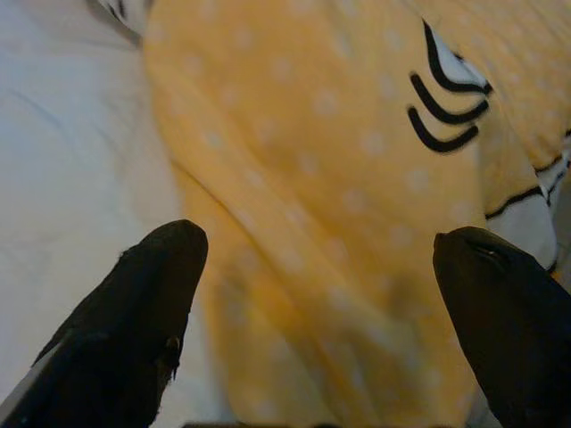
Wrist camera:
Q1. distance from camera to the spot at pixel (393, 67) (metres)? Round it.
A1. 0.17 m from the camera.

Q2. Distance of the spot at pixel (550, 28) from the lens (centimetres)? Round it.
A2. Close to 33 cm.

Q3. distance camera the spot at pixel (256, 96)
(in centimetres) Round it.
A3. I'd say 17 cm.

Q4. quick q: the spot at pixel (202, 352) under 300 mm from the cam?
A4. Yes

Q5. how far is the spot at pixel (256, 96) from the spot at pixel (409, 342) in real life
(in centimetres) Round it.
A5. roughly 14 cm

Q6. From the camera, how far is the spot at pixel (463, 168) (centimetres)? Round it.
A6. I'd say 17 cm.

